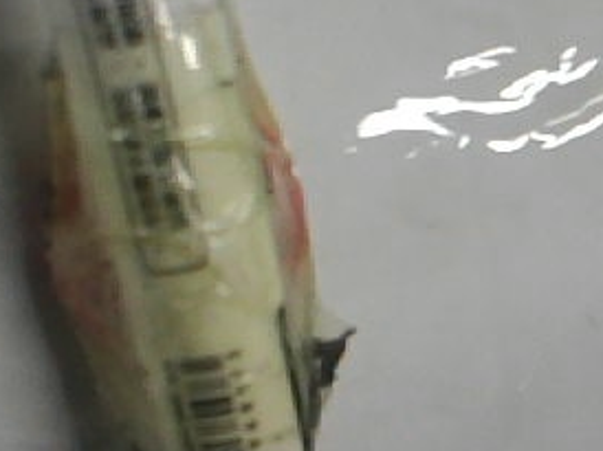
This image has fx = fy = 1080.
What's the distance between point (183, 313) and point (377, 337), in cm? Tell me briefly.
Point (183, 313) and point (377, 337) sit about 4.5 cm from each other.
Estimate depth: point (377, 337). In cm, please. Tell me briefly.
In camera coordinates, point (377, 337) has a depth of 13.8 cm.
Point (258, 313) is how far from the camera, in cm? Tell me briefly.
Seen from the camera, point (258, 313) lies at a depth of 10.0 cm.
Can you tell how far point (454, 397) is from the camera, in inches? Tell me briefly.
The camera is separated from point (454, 397) by 5.8 in.
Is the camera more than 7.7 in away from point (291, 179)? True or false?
False
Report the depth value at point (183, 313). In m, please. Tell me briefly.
The z-distance from the camera to point (183, 313) is 0.098 m.
